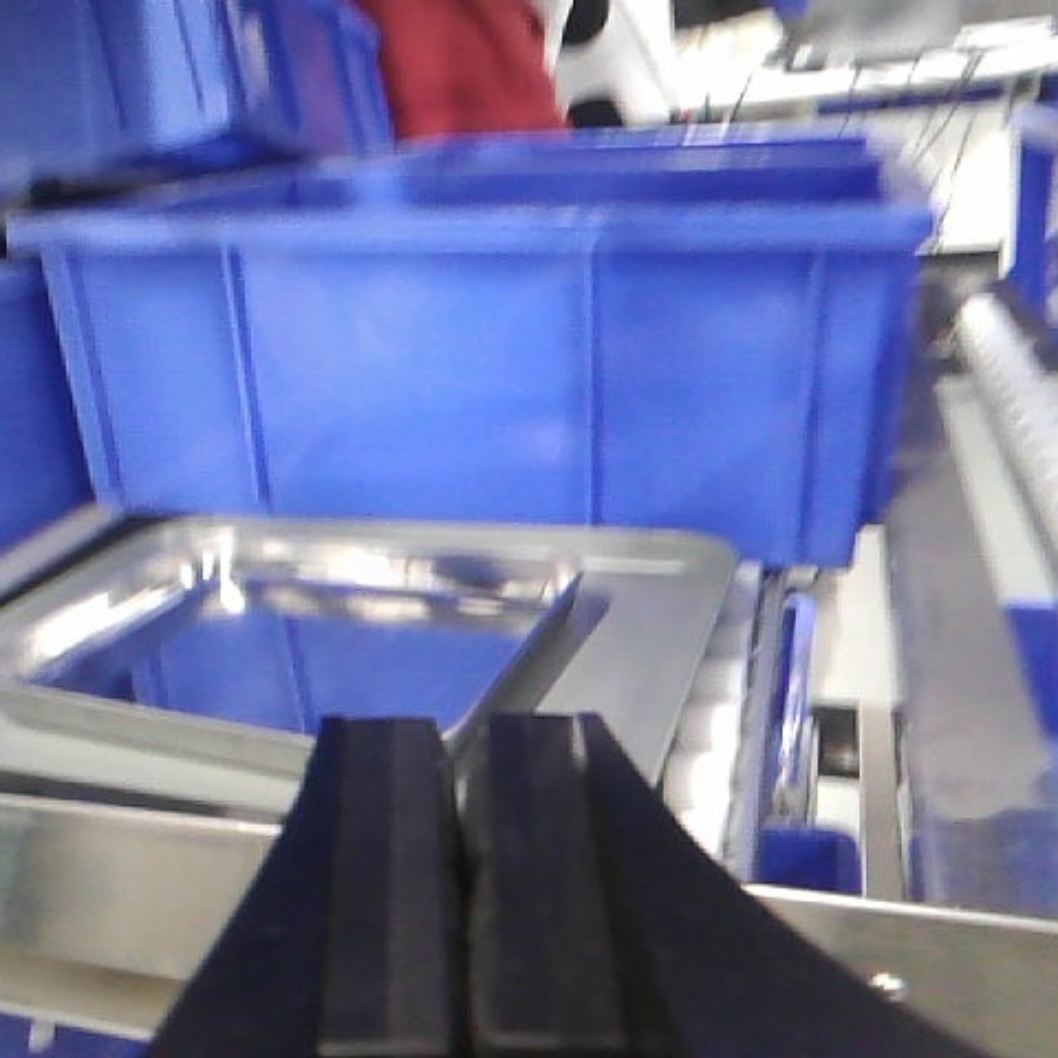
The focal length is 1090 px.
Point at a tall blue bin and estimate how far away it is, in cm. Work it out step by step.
Location: (642, 347)
Edges: (68, 369), (901, 362)
Apparent size = sqrt((901 - 68)^2 + (369 - 362)^2) = 833 px
Physical size ≈ 43.1 cm
Distance = focal length * physical size / apparent size = 1090 * 43.1 / 833 = 56.4 cm
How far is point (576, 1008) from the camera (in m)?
0.075
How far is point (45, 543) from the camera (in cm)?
59.1
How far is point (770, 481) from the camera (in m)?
0.526
